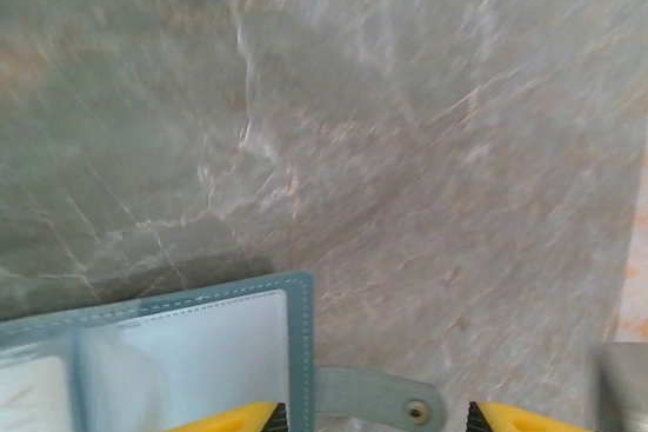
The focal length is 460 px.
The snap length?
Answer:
0.054 m
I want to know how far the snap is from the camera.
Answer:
0.186 m
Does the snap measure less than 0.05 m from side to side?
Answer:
yes
